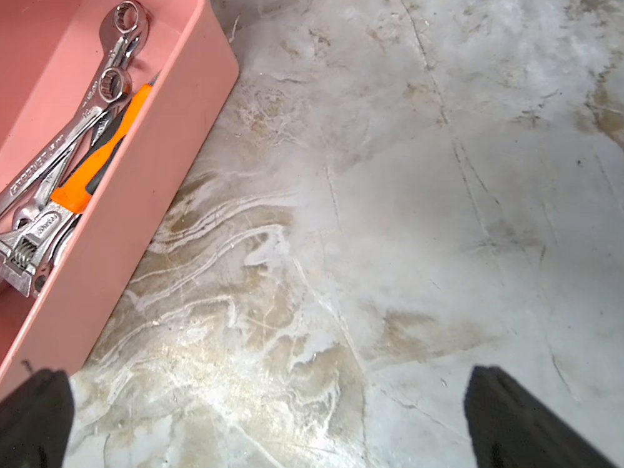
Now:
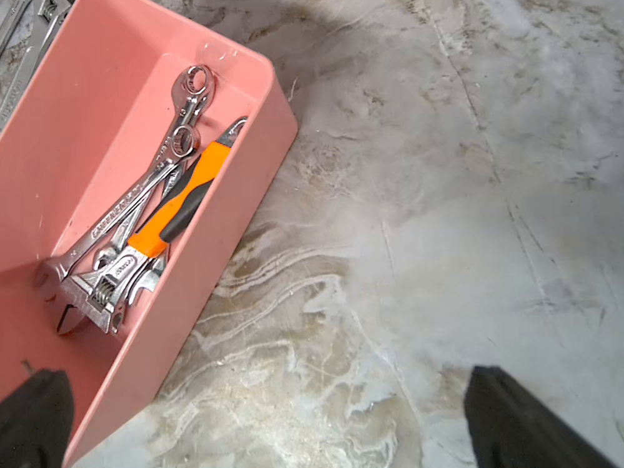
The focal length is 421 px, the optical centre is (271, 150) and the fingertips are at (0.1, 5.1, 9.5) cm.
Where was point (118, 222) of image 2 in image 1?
[41, 177]
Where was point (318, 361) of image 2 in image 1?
[260, 315]
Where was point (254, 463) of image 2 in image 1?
[193, 424]
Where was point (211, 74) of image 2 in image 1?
[143, 11]
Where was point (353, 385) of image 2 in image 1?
[295, 337]
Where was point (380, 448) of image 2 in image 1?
[323, 398]
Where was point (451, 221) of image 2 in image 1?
[398, 165]
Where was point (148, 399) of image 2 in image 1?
[77, 365]
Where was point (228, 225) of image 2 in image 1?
[161, 175]
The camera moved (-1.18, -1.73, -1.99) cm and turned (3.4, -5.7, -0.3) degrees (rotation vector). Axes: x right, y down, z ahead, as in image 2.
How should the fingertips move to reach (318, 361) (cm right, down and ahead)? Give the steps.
Match in image 1: (260, 315)
Lens distortion: small
With the camera's turn undone = (260, 315) rotated by (-3.4, 5.7, 0.3) degrees = (301, 345)
Parallax in x = 301 - 318 = -17 px
Pixels from centre = 301 - 271 = 30 px
Depth = (focal length * move right - pixels from centre * move ahead) / parallax = (421 * (-1.18) - 30 * (-1.99)) / (-17) = (-496.78 - (-59.7)) / (-17) = -437.08 / (-17) = 25.7 cm
Right of the camera ≈ 2.9 cm
Down from the camera ≈ 12.0 cm
From the fingertips = (right, down, depth) - fingertips = (2.9, 12.0, 25.7) - (0.1, 5.1, 9.5) = (2.8, 6.9, 16.2) cm
Is that point where the fingertips would close? no
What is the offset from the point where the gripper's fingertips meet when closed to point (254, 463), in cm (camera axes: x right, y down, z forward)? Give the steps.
Match in image 1: (193, 424)
Lens distortion: small
With the camera's turn undone = (193, 424) rotated by (-3.4, 5.7, 0.3) degrees = (232, 457)
Parallax in x = 232 - 254 = -22 px
Pixels from centre = 232 - 271 = -39 px
Depth = (focal length * move right - pixels from centre * move ahead) / parallax = (421 * (-1.18) - (-39) * (-1.99)) / (-22) = (-496.78 - 77.61) / (-22) = -574.39 / (-22) = 26.1 cm
Right of the camera ≈ -1.0 cm
Down from the camera ≈ 18.2 cm
From the fingertips = (right, down, depth) - fingertips = (-1.0, 18.2, 26.1) - (0.1, 5.1, 9.5) = (-1.1, 13.1, 16.6) cm
Is that point where the fingertips would close? no
